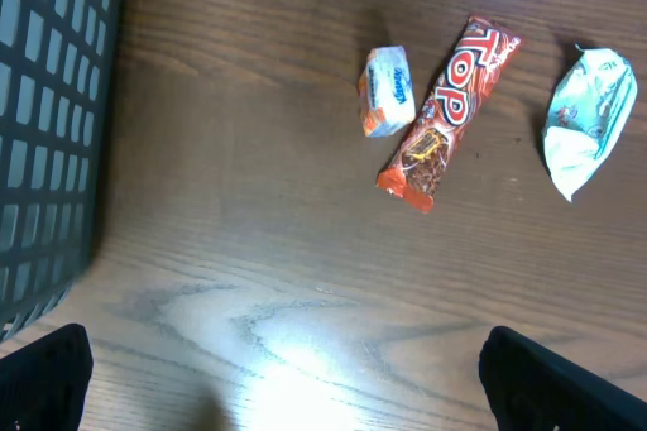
My fingers reach the red candy bar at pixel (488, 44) once I move 17.1 cm to the right, 4.2 cm up and 29.3 cm forward.
The gripper is lined up with the teal packet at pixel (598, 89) once it moves 24.5 cm to the right and 1.4 cm up.
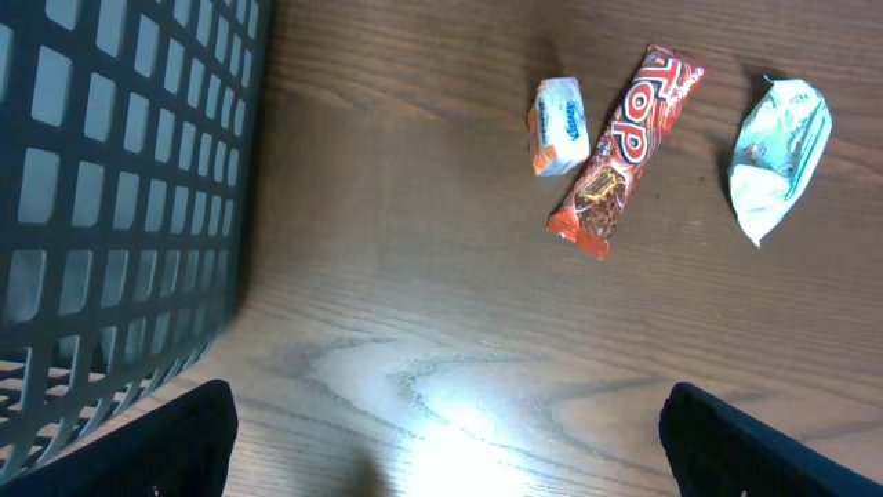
My fingers reach the teal packet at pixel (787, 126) once I move 24.5 cm to the right, 1.2 cm up and 25.4 cm forward.
